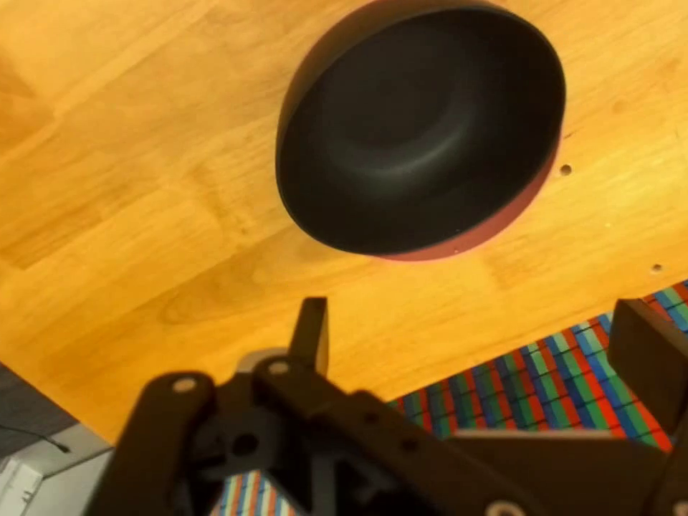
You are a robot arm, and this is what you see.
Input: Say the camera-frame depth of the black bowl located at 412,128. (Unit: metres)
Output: roughly 0.376 m
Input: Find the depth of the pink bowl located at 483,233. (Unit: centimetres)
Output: roughly 35.9 cm
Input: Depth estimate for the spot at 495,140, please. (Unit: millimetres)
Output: roughly 362 mm
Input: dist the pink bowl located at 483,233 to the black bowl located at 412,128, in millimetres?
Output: roughly 91 mm
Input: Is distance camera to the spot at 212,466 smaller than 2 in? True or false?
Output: false
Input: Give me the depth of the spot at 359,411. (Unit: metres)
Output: roughly 0.093 m
